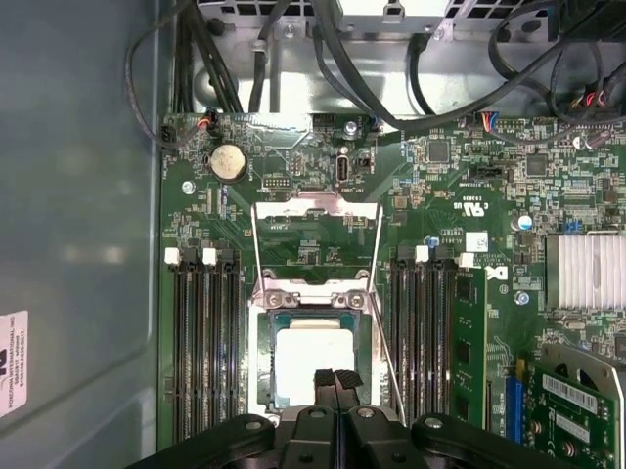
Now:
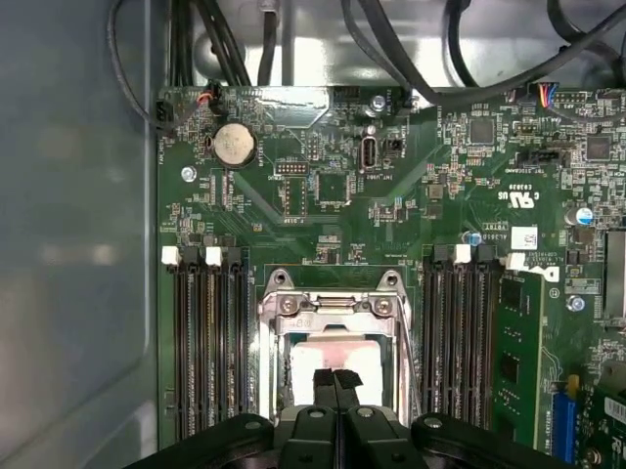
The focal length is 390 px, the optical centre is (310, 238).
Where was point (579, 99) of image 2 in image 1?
[519, 125]
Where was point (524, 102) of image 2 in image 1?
[473, 127]
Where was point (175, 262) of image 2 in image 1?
[176, 262]
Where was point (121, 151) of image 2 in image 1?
[133, 167]
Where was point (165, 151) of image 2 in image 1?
[168, 168]
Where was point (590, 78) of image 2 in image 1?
[530, 108]
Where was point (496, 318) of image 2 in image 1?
[453, 310]
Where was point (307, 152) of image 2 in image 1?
[290, 169]
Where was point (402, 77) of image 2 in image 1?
[367, 107]
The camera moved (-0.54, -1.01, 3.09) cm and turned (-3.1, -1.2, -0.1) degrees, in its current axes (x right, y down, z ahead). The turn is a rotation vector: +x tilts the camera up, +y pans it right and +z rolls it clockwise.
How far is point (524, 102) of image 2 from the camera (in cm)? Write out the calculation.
Same point in image 1: (473, 127)
Lens distortion: small
Without the rotation = (473, 127) rotated by (3.1, 1.2, 0.1) degrees = (486, 103)
Shift in x = 486 - 524 = -38 px
Pixels from centre = 486 - 310 = 176 px
Depth = (focal length * move right - pixels from centre * move ahead) / shift = (390 * (-0.54) - 176 * 3.09) / (-38) = (-210.6 - 543.84) / (-38) = -754.44 / (-38) = 19.9 cm
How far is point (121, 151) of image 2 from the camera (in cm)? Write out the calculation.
Same point in image 1: (133, 167)
Lens distortion: small
Without the rotation = (133, 167) rotated by (3.1, 1.2, 0.1) degrees = (141, 145)
Shift in x = 141 - 121 = 20 px
Pixels from centre = 141 - 310 = -169 px
Depth = (focal length * move right - pixels from centre * move ahead) / shift = (390 * (-0.54) - (-169) * 3.09) / 20 = (-210.6 - (-522.21)) / 20 = 311.61 / 20 = 15.6 cm
